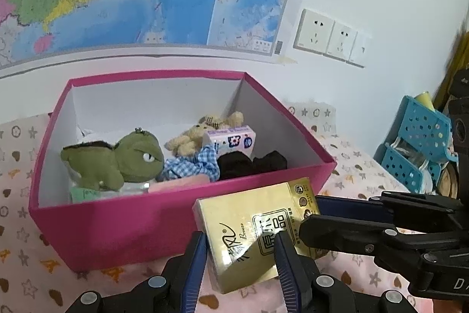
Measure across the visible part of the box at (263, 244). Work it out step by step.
Physical size ~ 5.2 cm
Edges: (250, 189), (272, 277)
Size in pixels = sqrt((272 - 250)**2 + (277 - 189)**2) = 91 px
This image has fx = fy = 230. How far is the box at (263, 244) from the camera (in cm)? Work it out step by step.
Distance = focal length * physical size / size in pixels = 230 * 5.2 / 91 = 13.1 cm
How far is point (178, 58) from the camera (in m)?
0.34
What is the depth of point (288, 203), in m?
0.14
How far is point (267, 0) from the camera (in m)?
0.33
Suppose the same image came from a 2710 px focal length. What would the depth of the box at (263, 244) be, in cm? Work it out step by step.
Distance = focal length * physical size / size in pixels = 2710 * 5.2 / 91 = 154.9 cm
